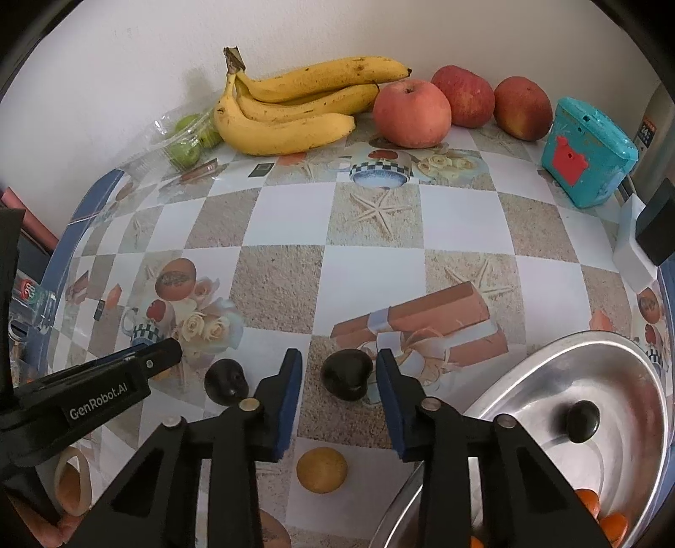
Q1. Which is closest to the camera between the surface at (341, 315) and the yellow round fruit at (322, 470)?
A1. the yellow round fruit at (322, 470)

Q2. Along the viewing direction, how far away is the dark plum-like fruit at (347, 374) (mm)?
A2. 123 mm

Q3. Report the depth value at the surface at (400, 326). I need it in mm.
A3. 146 mm

Q4. Please compare the surface at (148, 261) and the surface at (271, 393) and say which is nearer to the camera.
A4. the surface at (271, 393)

